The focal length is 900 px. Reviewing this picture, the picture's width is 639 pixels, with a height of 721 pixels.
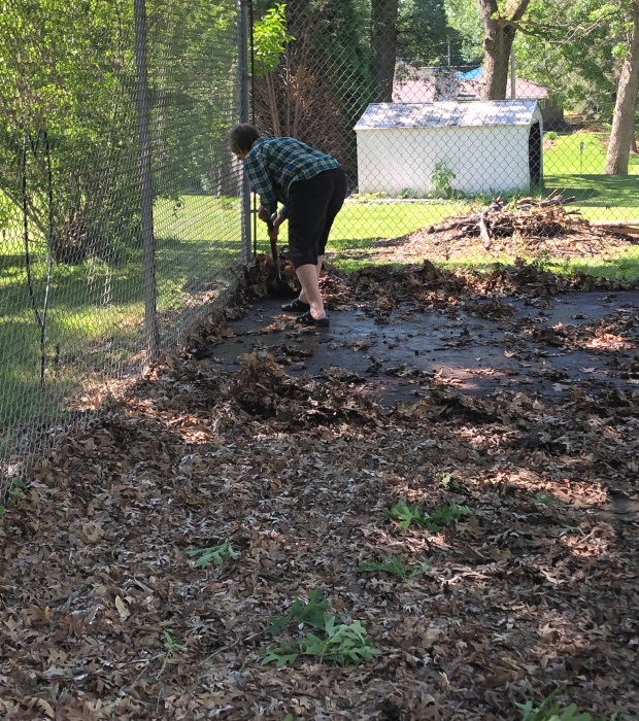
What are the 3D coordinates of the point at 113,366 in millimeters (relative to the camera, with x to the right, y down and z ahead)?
(-1210, 33, 5324)

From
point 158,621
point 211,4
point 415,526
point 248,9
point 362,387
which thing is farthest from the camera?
point 248,9

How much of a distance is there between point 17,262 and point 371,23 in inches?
783

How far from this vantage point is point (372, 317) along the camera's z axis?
7.63m

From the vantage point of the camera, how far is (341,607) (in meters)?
3.06

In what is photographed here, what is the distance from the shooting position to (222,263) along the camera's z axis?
8172 millimetres

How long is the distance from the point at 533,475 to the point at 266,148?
3830 mm

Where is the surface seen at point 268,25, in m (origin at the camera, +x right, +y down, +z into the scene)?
(-0.62, -4.09, 11.03)

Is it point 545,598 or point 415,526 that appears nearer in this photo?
point 545,598

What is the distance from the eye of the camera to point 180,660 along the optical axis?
277 centimetres

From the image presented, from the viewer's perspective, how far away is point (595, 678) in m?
2.62

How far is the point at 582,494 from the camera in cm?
395

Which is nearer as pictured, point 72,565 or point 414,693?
point 414,693

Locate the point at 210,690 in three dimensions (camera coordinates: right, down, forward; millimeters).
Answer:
(-314, 955, 2615)

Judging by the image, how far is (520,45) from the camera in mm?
34156

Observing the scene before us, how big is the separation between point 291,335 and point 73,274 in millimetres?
2662

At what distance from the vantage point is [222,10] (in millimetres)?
8031

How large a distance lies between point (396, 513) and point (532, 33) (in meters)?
24.0

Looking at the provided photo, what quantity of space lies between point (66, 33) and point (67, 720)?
10.6ft

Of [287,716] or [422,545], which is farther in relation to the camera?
[422,545]

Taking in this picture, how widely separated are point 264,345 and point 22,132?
3037mm

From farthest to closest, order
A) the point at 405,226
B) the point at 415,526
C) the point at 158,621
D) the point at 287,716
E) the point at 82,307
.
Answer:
the point at 405,226 > the point at 82,307 > the point at 415,526 > the point at 158,621 > the point at 287,716

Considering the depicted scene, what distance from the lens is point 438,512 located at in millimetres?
3723
